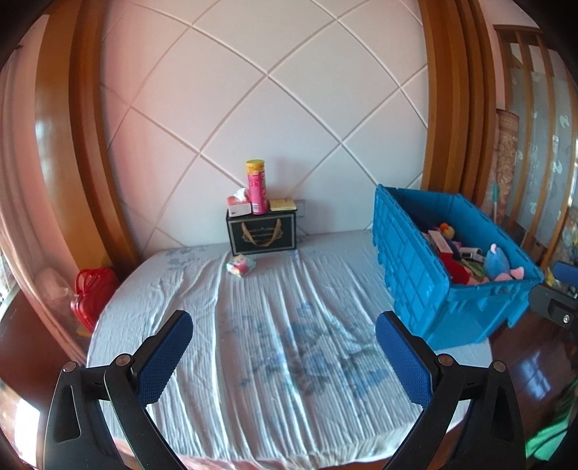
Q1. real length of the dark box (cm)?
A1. 27.7 cm

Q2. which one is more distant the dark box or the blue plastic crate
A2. The dark box

